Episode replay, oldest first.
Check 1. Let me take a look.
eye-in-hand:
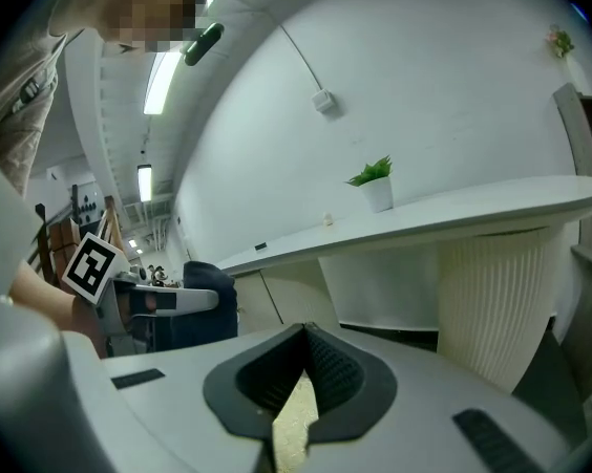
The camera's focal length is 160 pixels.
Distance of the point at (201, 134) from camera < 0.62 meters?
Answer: no
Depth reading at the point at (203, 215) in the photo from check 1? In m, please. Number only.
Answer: 1.82
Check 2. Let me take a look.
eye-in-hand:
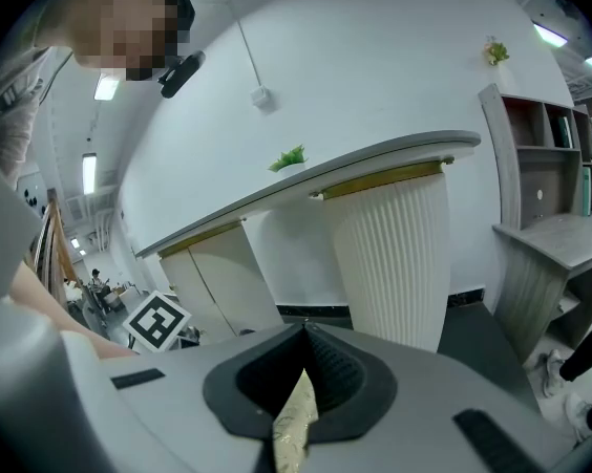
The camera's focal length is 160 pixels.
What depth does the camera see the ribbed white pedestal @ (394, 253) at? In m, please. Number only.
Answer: 0.25
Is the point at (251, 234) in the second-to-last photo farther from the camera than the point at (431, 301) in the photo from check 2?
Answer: yes
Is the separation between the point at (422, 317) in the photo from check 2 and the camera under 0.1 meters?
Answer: no
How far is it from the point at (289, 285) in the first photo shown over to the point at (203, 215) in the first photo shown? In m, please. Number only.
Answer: 1.79
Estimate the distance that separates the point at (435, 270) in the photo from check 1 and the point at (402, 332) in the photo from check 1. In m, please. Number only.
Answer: 0.42
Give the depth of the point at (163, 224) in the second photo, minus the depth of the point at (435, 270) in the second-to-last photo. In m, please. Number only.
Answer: 0.87
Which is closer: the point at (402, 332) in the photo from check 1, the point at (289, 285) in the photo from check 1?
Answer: point at (289, 285) in the photo from check 1
